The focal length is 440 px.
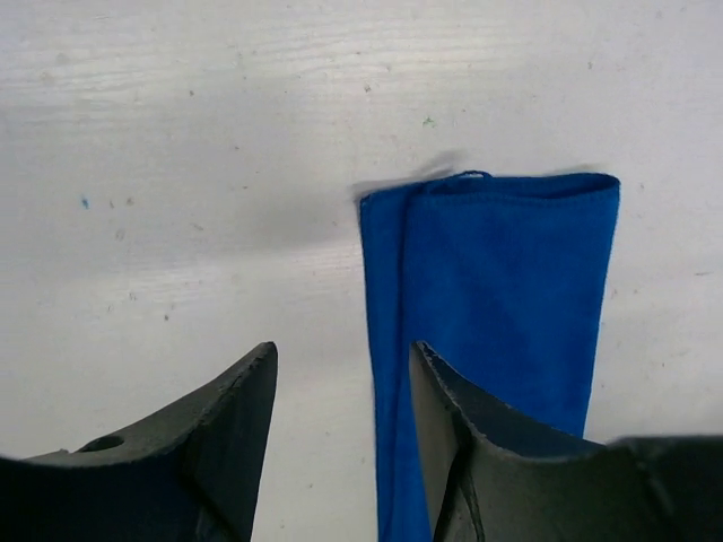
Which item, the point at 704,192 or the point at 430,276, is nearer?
the point at 430,276

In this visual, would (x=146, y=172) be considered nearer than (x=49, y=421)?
Yes

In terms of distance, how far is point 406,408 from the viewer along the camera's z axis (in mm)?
261

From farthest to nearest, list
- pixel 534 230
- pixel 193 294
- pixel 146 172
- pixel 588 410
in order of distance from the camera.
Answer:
pixel 588 410 > pixel 534 230 > pixel 193 294 > pixel 146 172

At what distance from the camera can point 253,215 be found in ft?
0.679

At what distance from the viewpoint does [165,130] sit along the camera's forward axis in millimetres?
187

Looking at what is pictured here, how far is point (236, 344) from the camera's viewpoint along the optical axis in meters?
0.228

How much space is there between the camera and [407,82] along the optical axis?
0.657ft

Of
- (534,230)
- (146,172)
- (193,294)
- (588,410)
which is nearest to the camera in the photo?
(146,172)

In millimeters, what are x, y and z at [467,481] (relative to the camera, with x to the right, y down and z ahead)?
(16, 33, 70)

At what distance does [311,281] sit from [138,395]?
4.27 inches

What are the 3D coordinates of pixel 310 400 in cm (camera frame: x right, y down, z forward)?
(-3.3, 7.1, 24.9)

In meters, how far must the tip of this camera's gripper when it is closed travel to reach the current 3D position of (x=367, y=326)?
0.092

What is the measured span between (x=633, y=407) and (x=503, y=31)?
26.1cm

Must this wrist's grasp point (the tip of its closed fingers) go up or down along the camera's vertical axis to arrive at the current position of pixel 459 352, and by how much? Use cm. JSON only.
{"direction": "down", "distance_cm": 2.1}

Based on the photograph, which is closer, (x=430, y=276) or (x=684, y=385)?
(x=430, y=276)

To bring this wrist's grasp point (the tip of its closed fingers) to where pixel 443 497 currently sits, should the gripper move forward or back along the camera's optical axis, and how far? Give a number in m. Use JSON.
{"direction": "back", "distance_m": 0.059}

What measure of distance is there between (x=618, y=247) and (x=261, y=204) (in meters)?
0.203

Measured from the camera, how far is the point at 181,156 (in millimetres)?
192

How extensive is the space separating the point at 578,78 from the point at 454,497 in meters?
0.213

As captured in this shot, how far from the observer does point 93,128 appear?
18.1cm

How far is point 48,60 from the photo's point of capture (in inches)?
6.70

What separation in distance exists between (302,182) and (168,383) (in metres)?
0.126

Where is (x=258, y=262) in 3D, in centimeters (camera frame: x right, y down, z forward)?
(-5.4, -0.6, 21.5)

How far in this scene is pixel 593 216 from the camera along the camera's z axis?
0.239 meters

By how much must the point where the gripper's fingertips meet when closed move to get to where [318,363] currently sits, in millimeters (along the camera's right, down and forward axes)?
(-20, 24, 94)

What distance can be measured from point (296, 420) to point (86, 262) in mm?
136
